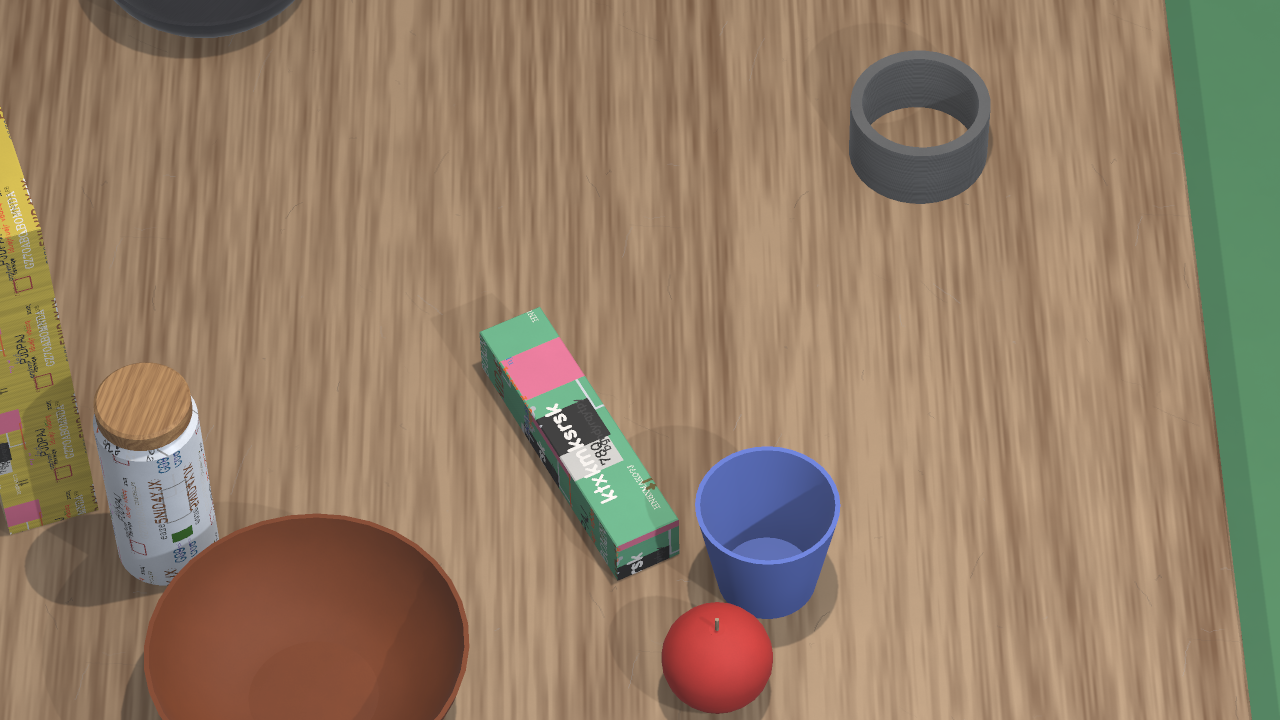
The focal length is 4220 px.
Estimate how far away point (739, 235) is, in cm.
273.7
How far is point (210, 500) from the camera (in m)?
2.547
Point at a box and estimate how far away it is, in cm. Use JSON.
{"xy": [579, 443], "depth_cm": 259.0}
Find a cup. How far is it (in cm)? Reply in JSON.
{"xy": [767, 527], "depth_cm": 258.0}
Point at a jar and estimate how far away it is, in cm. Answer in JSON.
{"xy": [153, 470], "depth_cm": 247.6}
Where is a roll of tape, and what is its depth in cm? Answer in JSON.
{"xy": [924, 90], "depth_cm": 278.8}
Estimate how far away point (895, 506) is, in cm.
260.4
